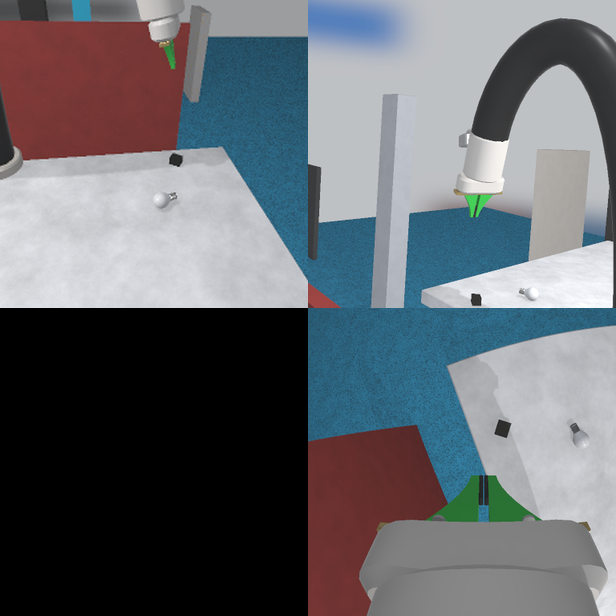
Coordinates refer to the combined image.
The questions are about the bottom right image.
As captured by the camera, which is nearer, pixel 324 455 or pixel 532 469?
pixel 532 469

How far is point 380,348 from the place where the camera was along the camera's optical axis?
3.878ft

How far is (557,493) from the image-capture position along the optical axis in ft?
1.03

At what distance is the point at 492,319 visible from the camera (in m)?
1.09

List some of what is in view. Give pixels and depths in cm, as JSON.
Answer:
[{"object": "block", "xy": [502, 429], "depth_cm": 28.5}, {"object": "bulb", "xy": [579, 437], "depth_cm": 27.0}]

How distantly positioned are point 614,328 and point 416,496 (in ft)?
2.96

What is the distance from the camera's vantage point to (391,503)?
68.7cm

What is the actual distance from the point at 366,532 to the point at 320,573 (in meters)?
0.20

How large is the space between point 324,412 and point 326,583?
138.0 cm

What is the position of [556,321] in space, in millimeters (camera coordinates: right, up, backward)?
(586, 912, -1047)

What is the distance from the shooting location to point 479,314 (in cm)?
108.9

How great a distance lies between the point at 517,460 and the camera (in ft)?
1.01

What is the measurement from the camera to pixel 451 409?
122.9 centimetres

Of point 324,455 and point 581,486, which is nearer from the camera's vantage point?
point 581,486

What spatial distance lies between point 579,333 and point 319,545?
610 mm

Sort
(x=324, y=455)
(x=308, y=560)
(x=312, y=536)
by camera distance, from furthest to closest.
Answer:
1. (x=324, y=455)
2. (x=312, y=536)
3. (x=308, y=560)

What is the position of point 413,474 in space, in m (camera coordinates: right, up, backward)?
(-0.227, -0.058, -0.971)

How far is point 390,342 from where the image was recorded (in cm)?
117.0
